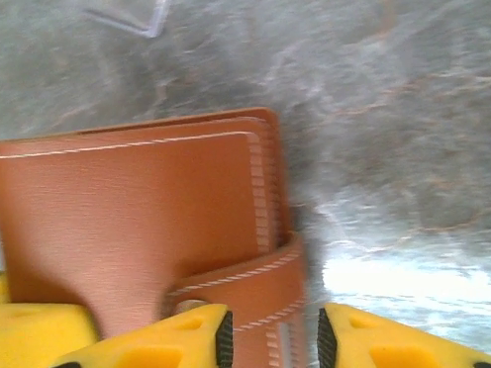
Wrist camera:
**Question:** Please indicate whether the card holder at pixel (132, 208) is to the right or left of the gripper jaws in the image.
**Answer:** left

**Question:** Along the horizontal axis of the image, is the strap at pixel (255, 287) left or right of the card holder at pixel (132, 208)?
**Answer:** right

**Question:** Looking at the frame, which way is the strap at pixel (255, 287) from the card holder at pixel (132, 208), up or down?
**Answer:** down

